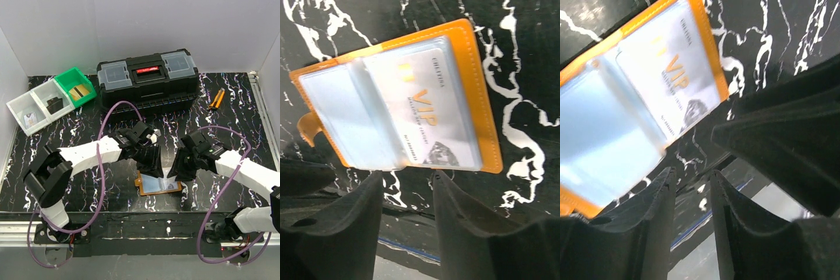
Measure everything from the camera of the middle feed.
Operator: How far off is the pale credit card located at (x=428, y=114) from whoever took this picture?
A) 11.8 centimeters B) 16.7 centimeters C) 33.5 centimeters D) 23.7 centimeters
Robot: B
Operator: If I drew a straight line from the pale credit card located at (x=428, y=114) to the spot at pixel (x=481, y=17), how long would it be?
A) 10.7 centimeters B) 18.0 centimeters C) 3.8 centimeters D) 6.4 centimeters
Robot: D
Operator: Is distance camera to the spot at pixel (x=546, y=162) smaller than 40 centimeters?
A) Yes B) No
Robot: A
